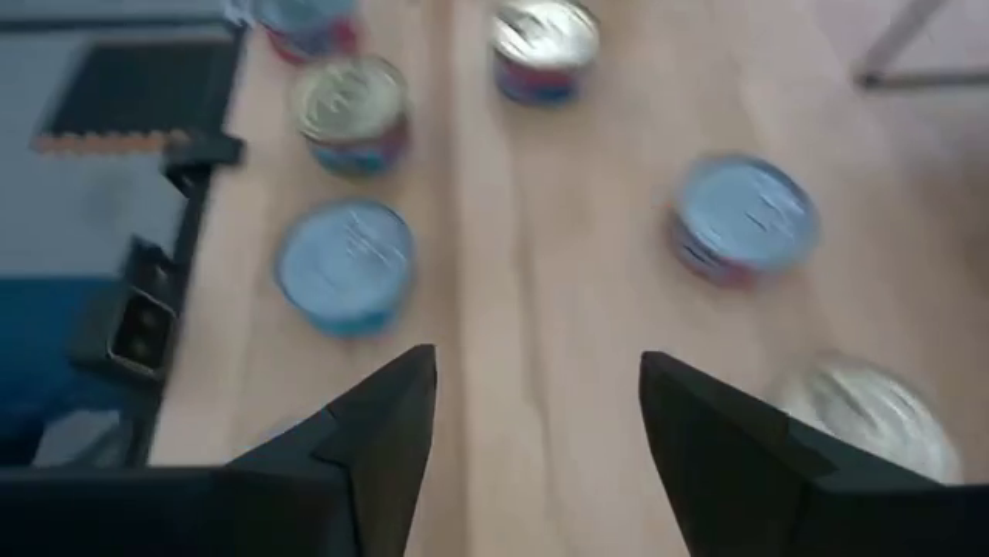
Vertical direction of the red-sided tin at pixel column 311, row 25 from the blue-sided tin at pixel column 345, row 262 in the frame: up
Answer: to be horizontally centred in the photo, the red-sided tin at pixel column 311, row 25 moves right.
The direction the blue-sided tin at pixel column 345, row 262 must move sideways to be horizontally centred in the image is right.
